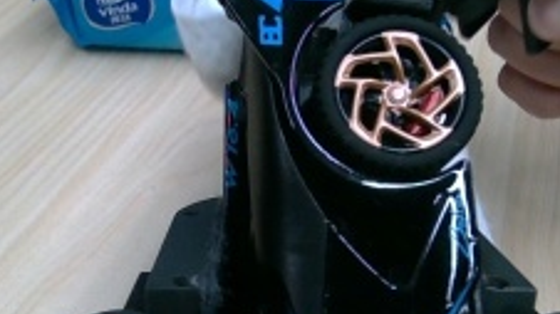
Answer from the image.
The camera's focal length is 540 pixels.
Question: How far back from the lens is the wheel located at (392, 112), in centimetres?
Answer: 7.2cm

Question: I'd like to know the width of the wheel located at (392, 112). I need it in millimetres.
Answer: 22mm

